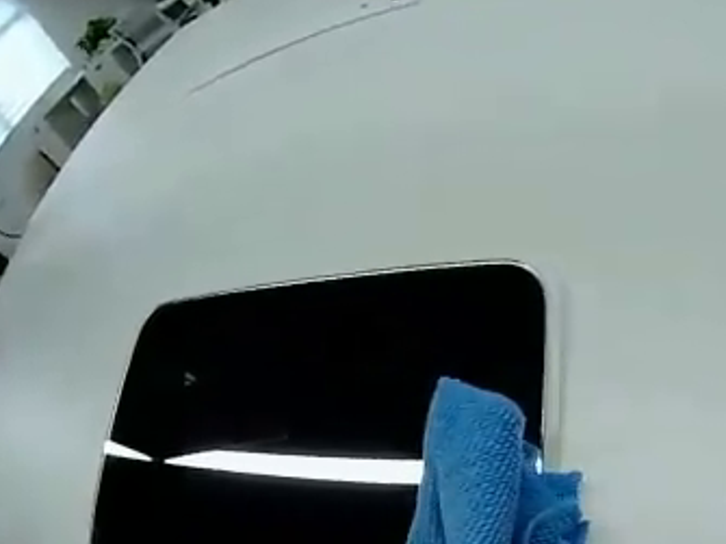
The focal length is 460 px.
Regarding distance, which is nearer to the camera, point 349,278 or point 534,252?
point 534,252

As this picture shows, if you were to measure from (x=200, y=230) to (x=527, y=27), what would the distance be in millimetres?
254

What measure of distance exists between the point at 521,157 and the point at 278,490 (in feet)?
0.576

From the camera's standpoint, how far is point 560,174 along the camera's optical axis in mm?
184

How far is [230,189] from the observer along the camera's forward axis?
0.287 meters

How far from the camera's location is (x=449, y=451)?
0.333 feet

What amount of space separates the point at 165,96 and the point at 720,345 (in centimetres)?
60.2

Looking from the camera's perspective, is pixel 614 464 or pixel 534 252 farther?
pixel 534 252

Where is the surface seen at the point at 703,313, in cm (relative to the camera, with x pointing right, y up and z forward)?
(11.5, -0.9, 12.5)

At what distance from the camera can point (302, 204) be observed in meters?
0.242

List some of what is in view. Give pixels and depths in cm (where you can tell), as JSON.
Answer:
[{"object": "potted plant", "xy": [96, 37]}, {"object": "mirror", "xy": [317, 438]}, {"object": "cleaning cloth", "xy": [480, 482], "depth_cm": 9.1}]

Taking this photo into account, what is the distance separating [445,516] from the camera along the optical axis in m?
0.093

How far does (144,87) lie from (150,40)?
3.215 meters

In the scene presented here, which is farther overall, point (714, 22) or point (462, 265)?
point (714, 22)

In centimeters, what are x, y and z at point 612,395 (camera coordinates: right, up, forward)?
(7.8, -3.7, 12.4)

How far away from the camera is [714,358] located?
0.114 m

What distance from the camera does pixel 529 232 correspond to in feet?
0.564

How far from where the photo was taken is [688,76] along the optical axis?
19.4cm
